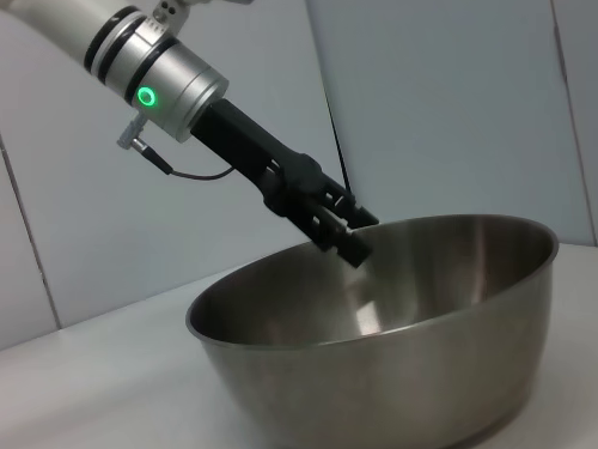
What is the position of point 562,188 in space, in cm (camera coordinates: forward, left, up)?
(67.3, -24.5, 3.3)

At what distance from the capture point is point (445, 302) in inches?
19.81

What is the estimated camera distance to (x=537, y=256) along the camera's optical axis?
1.376 feet

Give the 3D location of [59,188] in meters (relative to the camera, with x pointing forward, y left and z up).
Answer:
(0.821, 0.269, 0.041)

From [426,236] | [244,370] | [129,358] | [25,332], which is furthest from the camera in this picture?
[25,332]

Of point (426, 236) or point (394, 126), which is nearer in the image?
point (426, 236)

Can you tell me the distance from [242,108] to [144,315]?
287 mm

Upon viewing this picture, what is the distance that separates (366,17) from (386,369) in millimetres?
597

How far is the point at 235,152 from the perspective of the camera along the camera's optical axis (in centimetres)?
47.4

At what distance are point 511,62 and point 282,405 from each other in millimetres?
445

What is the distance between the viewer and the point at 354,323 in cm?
52.5

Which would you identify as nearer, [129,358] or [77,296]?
[129,358]

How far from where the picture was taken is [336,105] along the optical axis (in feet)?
3.182

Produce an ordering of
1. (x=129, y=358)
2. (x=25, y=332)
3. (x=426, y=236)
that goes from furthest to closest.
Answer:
(x=25, y=332) > (x=129, y=358) > (x=426, y=236)

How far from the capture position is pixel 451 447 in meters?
0.395

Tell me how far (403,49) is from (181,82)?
0.408m

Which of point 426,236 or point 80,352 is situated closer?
point 426,236

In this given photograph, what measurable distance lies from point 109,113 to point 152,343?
28.7 centimetres

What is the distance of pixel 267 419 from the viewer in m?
0.385

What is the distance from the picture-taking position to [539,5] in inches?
24.73

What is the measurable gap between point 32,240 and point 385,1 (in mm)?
476

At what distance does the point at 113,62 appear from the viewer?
18.46 inches

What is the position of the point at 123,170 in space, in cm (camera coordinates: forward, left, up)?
(85.3, 20.6, 6.3)
